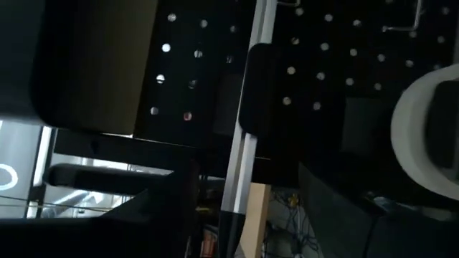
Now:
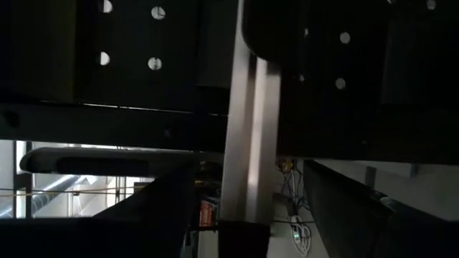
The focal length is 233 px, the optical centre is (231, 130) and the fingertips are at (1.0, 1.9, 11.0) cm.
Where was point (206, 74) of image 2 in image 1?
[220, 122]
